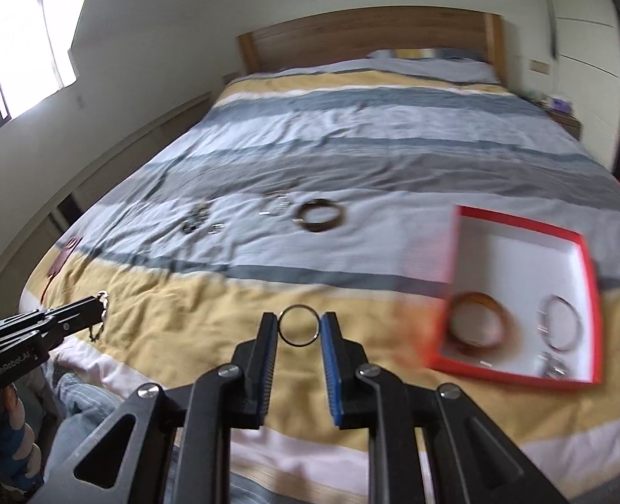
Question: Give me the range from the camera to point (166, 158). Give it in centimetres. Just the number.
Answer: 83.1

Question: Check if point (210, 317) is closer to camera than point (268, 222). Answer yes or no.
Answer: Yes

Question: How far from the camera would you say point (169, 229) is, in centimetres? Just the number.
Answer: 46.4

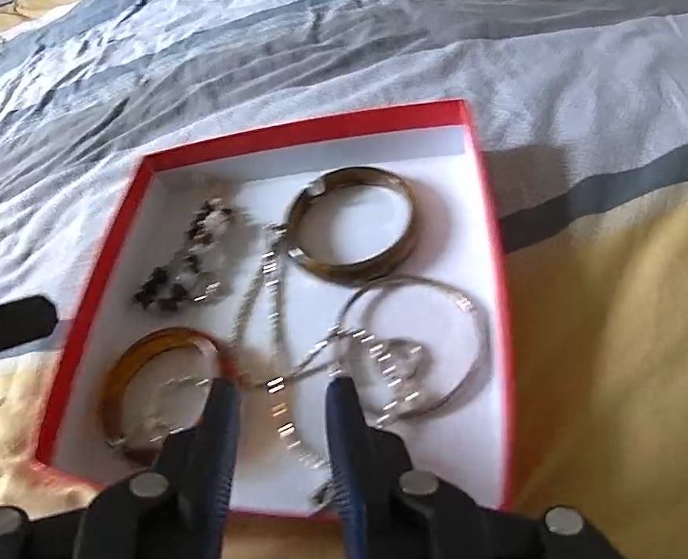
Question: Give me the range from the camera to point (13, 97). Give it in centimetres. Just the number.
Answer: 62.5

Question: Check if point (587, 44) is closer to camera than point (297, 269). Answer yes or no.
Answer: No

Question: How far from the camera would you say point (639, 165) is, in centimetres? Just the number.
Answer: 22.6

